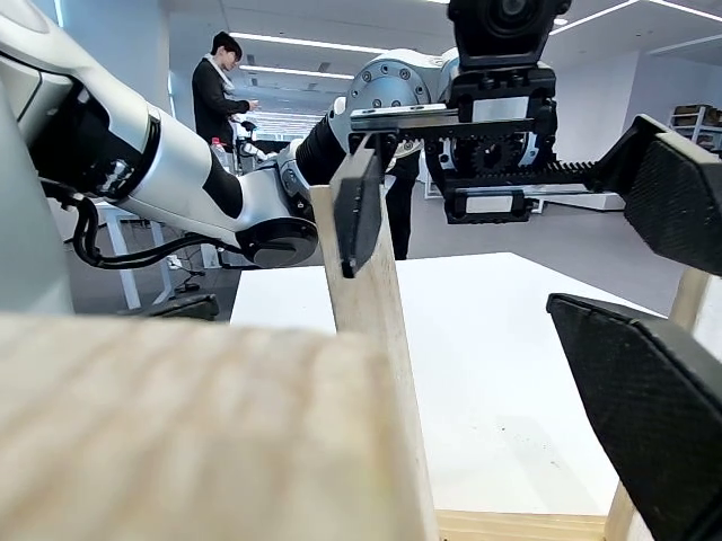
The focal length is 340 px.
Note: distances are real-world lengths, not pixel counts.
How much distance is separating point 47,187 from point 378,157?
0.254 meters

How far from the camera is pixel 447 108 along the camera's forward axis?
141 mm

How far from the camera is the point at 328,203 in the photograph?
0.117 metres

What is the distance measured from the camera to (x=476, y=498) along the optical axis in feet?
0.879

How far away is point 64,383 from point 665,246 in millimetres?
158

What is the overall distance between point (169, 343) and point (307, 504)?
0.181 ft

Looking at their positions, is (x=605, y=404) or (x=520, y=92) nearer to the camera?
(x=605, y=404)

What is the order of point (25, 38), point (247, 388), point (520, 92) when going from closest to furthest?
1. point (247, 388)
2. point (520, 92)
3. point (25, 38)

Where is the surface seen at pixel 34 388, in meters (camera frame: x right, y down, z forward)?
(-0.077, 0.023, 0.077)

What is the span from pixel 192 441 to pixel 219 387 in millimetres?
12

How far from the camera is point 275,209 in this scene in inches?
12.36

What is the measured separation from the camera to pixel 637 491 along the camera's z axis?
0.205ft

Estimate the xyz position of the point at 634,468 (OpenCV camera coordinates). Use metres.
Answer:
(0.048, 0.034, 0.064)

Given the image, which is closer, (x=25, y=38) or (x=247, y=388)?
(x=247, y=388)

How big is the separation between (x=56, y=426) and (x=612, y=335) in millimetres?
112

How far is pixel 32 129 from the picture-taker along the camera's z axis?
0.211 meters

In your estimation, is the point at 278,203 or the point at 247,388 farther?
the point at 278,203

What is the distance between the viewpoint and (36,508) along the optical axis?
0.174 ft

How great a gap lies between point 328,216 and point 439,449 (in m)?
0.272

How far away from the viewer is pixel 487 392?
15.29 inches

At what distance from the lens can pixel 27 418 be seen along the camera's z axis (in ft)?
0.225

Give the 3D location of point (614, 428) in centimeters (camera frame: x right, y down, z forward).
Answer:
(4.9, 2.9, 7.1)

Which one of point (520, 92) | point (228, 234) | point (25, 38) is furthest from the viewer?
point (228, 234)
